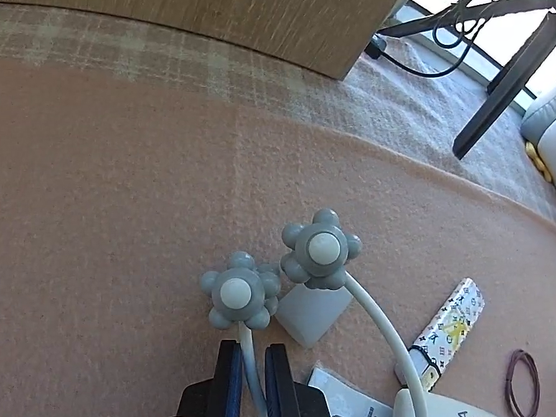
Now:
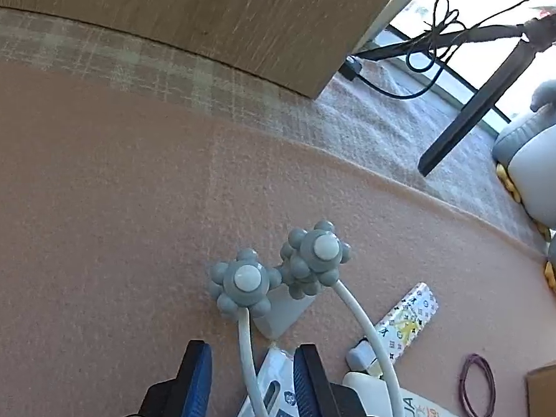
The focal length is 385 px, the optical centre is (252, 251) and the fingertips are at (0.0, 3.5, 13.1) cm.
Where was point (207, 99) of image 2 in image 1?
[225, 85]
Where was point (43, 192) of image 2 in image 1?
[43, 204]
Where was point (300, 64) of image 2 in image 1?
[324, 43]
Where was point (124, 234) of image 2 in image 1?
[141, 249]
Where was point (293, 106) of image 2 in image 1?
[319, 89]
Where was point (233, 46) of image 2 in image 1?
[249, 26]
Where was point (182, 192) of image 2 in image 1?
[205, 194]
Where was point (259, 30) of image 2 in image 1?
[277, 7]
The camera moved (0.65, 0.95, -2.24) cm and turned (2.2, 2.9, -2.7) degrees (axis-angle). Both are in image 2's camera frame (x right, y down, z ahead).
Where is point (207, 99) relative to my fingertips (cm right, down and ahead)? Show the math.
Match in image 1: (225, 85)
Lens distortion: too large to triangulate
Depth: about 21.2 cm
Right of the camera: about -2.6 cm
Down from the camera: about -9.0 cm
Offset = (right, down, depth) - fingertips = (-2.6, -9.0, 21.2) - (0.0, 3.5, 13.1) = (-2.6, -12.5, 8.1) cm
Between the fingers? no
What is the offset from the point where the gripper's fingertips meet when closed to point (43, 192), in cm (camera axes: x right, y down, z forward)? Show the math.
Match in image 1: (43, 204)
Lens distortion: too large to triangulate
Depth: about 14.5 cm
Right of the camera: about -8.9 cm
Down from the camera: about -2.5 cm
Offset = (right, down, depth) - fingertips = (-8.9, -2.5, 14.5) - (0.0, 3.5, 13.1) = (-8.9, -6.0, 1.4) cm
Between the fingers? no
